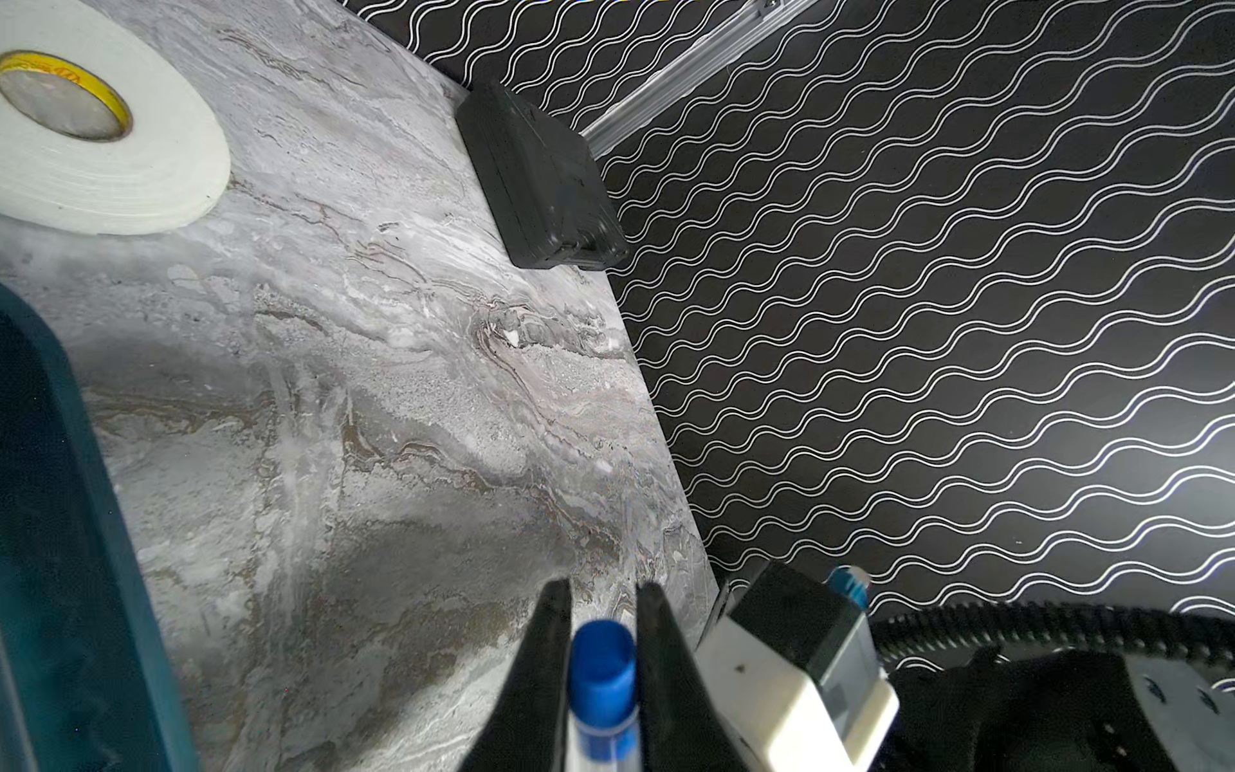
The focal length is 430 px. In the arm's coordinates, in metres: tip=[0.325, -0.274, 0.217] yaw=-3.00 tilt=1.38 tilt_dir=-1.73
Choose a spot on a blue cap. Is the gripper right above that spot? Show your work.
Blue cap: pixel (600, 658)
Where the gripper would land: (197, 697)
Error right in the image ≈ -0.018 m (measured parallel to the ground, though from here the point appears right of the landing spot)
Error up in the image ≈ -0.012 m (measured parallel to the ground, though from here the point appears above the landing spot)
Image right, in the arm's axes = (cos(yaw), sin(yaw)) = (cos(-3.00), sin(-3.00)) = (-0.990, -0.141)
Image up, in the arm's axes = (-sin(yaw), cos(yaw)) = (0.141, -0.990)
Move = error right × image right + error up × image up = -0.018 × (-0.990, -0.141) + (-0.012) × (0.141, -0.990) = (0.016, 0.014) m
Target = tip + move = (0.325, -0.274) + (0.016, 0.014) = (0.341, -0.260) m
Length of the move = √(0.016² + 0.014²) = 0.021 m
Lined up (within 0.02 m)? 0.021 ≥ 0.02, so no
